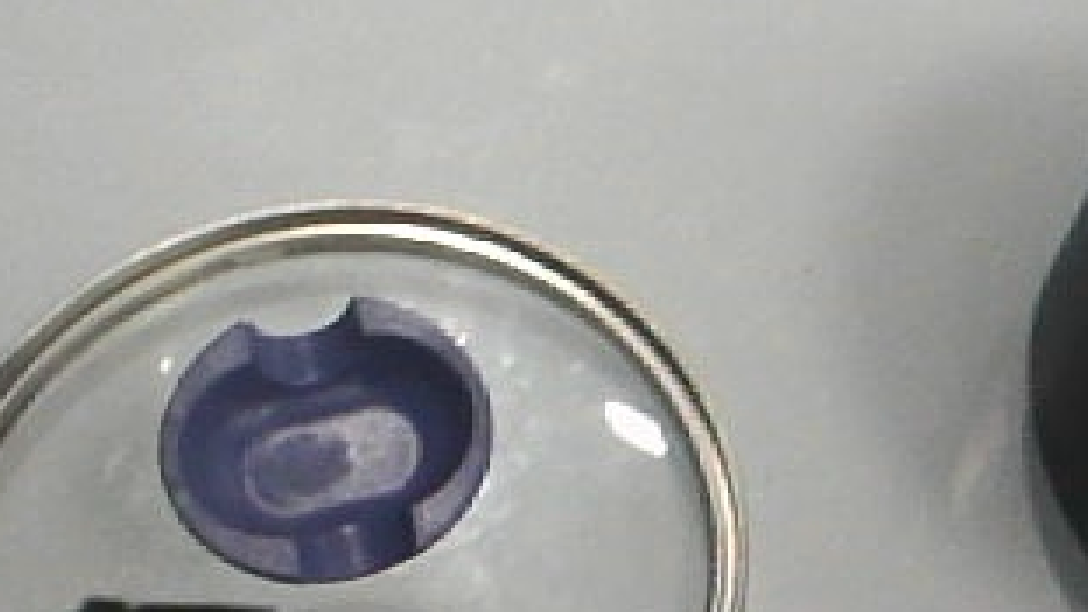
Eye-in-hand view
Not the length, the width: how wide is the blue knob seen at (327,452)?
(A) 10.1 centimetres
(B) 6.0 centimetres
B
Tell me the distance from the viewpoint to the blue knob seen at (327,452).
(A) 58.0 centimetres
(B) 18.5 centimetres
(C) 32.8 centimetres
C
